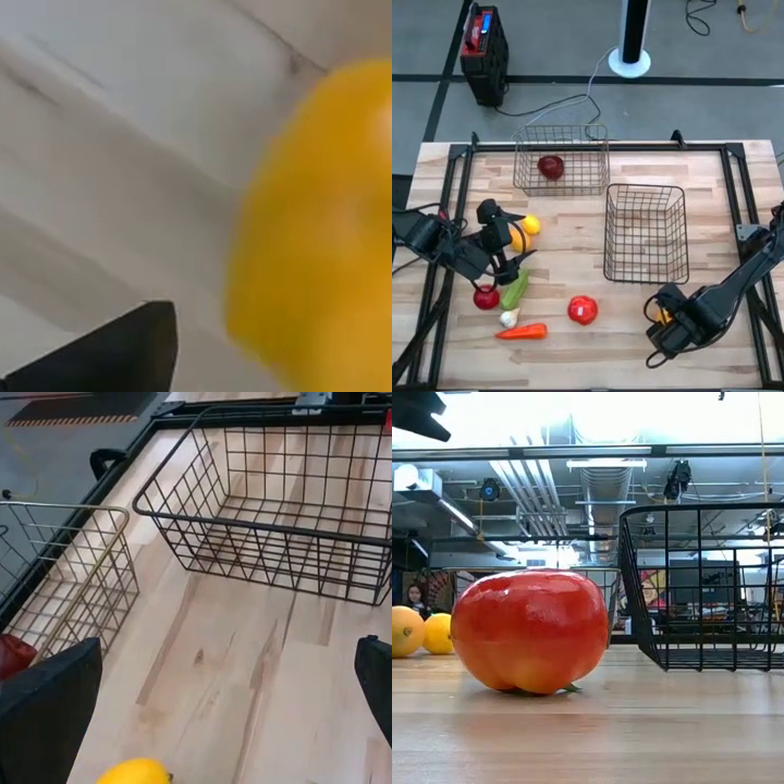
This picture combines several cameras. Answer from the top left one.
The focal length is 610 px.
Roughly how far is point [331, 271] from point [12, 250] in the actual scene? Report lengths in centimeters. Leave out the unit.
12.2
Roughly how far is point [185, 306] from point [87, 139] in the actual scene? Report lengths in centimeters. Leave out the unit.
5.9
Roughly how far is point [2, 162] from point [222, 163] in the actual scene? Report lengths in centimeters. Leave out the unit.
6.6
I want to know how far point [185, 306] is from the camera. Report lengths in centimeters. Leave out the unit.
20.3
